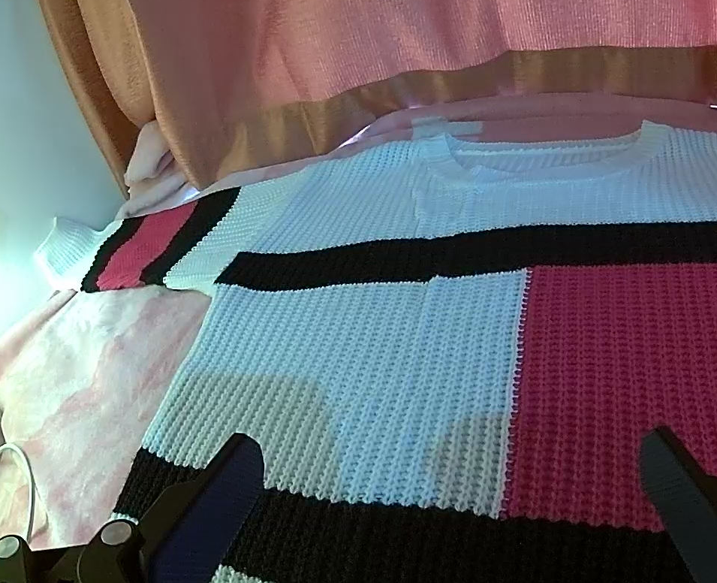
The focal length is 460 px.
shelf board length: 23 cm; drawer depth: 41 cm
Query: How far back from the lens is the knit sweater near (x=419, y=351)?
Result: 10.1 inches
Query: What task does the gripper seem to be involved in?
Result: Probably folding or handling clothing
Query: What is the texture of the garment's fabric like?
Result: It has a chunky, ribbed knit texture.
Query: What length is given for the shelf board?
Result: 23 cm
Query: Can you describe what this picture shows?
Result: A white, black and dark pink knit sweater is laid out flat on a pale pink and white cover, with a pink curtain-like cloth behind it and two dark gripper fingers in front.
